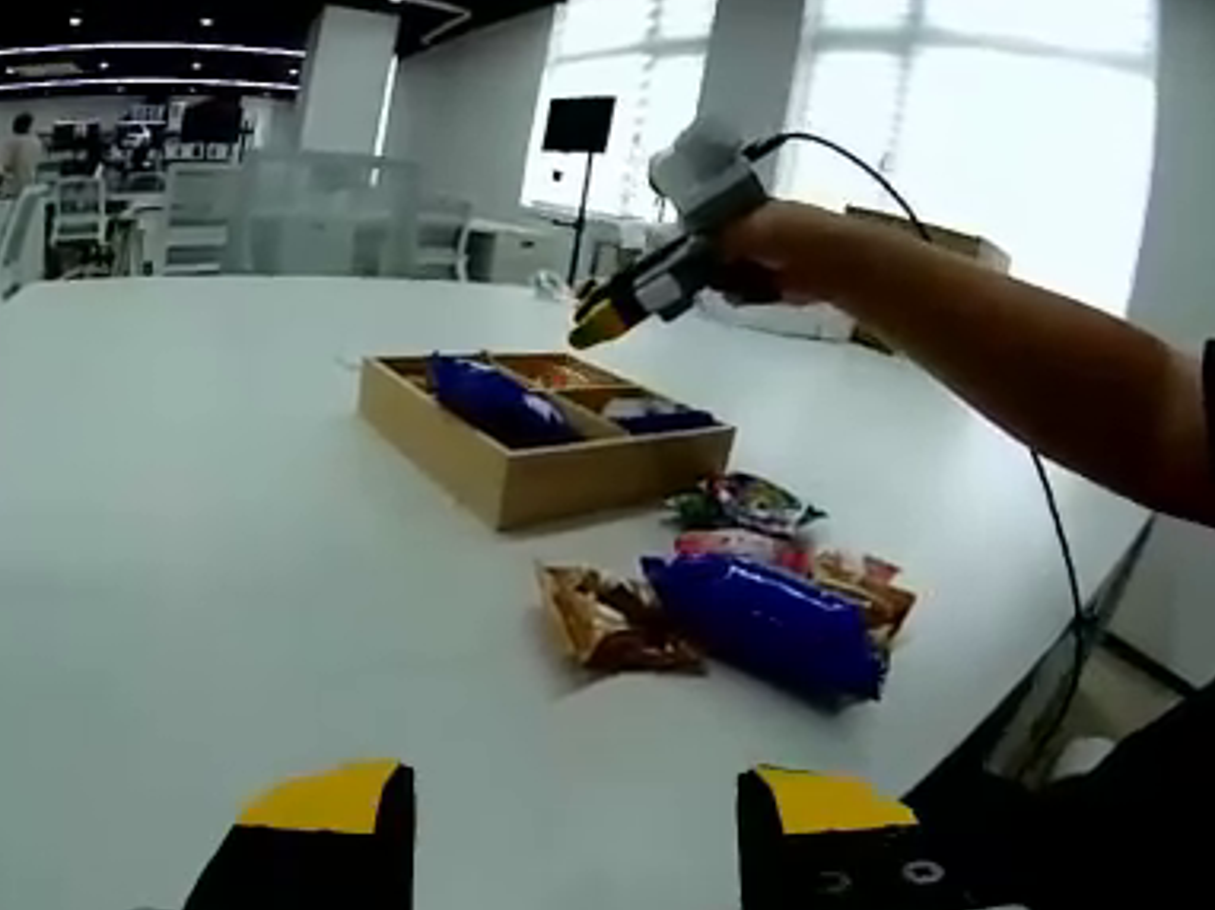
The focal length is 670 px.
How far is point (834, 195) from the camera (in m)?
2.67
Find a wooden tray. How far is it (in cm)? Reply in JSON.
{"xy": [535, 478], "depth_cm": 37.2}
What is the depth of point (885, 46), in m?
2.29
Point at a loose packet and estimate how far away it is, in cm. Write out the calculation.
Location: (736, 590)
Edge pixels: (744, 669), (788, 573)
Apparent size = sqrt((788 - 744)^2 + (669 - 573)^2) = 106 px
Physical size: about 4.6 cm
Distance from the camera = focal length * physical size / apparent size = 670 * 4.6 / 106 = 29.1 cm
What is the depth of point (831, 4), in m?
2.46
